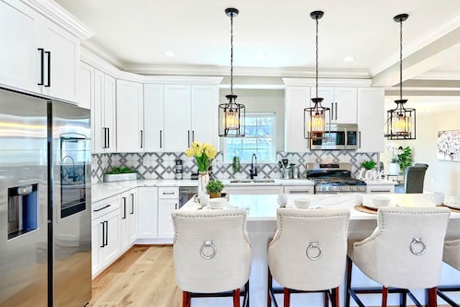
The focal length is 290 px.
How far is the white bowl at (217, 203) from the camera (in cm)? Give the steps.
Edge pixels: (208, 203), (227, 203)
Physical size: about 14.2 cm
Size in the image = 227 - 208 = 19 px
Distance from the camera = focal length * physical size / size in the image = 290 * 14.2 / 19 = 216.7 cm
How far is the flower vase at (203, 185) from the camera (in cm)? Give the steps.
Edge pixels: (201, 171), (200, 197)
Physical size: about 24.3 cm
Size in the image = sqrt((201 - 200)^2 + (197 - 171)^2) = 26 px
Distance from the camera = focal length * physical size / size in the image = 290 * 24.3 / 26 = 271.0 cm
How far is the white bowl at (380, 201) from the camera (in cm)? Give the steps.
Edge pixels: (372, 202), (390, 202)
Physical size: about 14.9 cm
Size in the image = 390 - 372 = 18 px
Distance from the camera = focal length * physical size / size in the image = 290 * 14.9 / 18 = 240.1 cm
